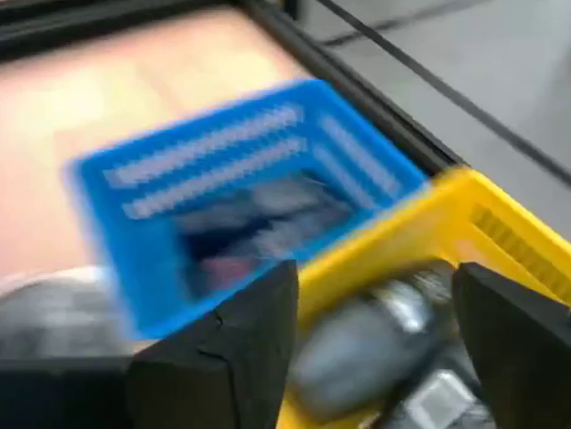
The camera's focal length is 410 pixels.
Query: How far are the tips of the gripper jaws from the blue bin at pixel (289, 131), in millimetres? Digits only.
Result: 169
